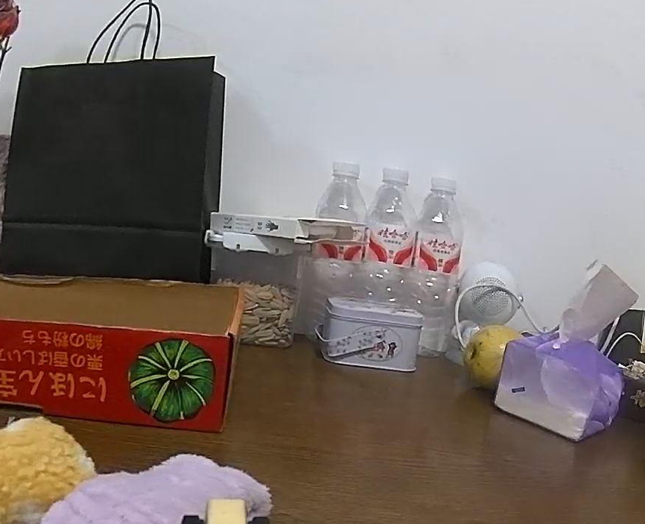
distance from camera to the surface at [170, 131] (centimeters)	59.9
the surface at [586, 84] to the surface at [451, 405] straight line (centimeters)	53.8
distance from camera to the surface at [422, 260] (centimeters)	68.7
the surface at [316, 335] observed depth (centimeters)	70.1
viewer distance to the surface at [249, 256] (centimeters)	62.9
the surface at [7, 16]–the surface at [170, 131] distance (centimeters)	23.0
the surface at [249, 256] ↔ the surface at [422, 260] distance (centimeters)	21.6
